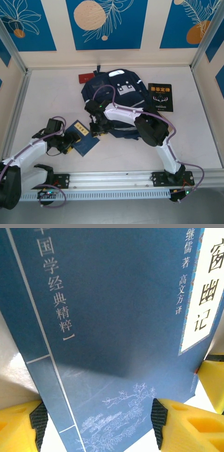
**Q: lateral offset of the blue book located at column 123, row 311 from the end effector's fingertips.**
1.0 cm to the right

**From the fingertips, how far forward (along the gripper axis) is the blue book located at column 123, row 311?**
0.9 cm

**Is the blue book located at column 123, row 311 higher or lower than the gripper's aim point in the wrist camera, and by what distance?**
4.8 cm up

